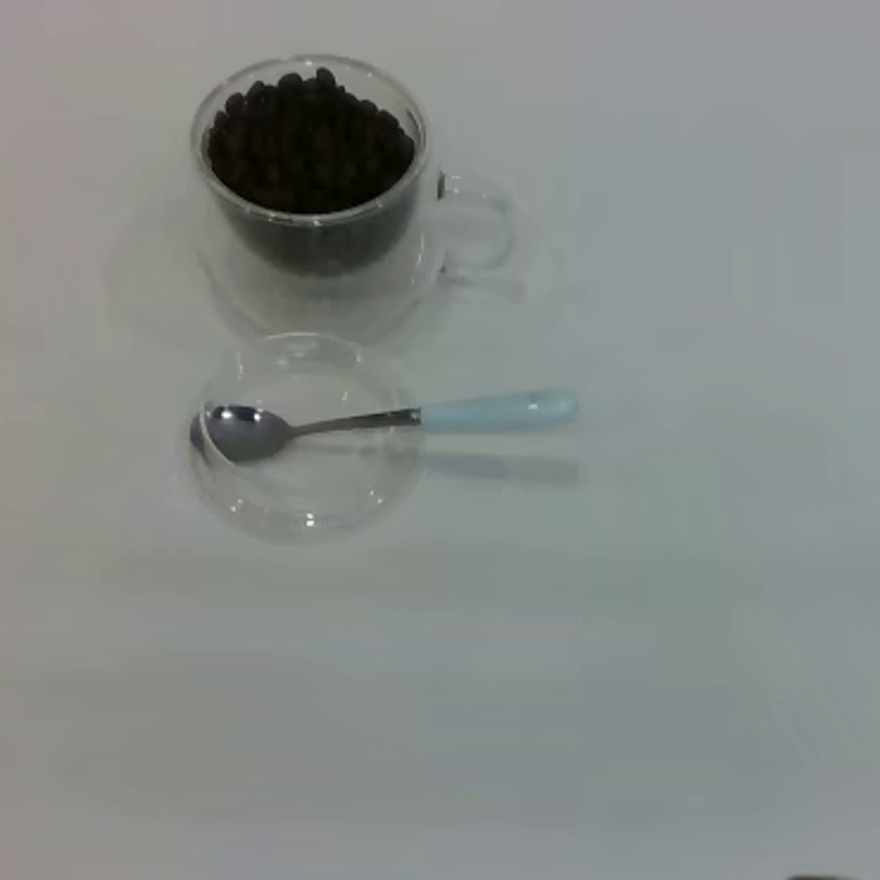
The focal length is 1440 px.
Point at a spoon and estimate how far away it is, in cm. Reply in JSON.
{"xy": [248, 434], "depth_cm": 55.5}
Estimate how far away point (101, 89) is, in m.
0.644
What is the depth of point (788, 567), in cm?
54.3
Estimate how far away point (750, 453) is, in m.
0.569
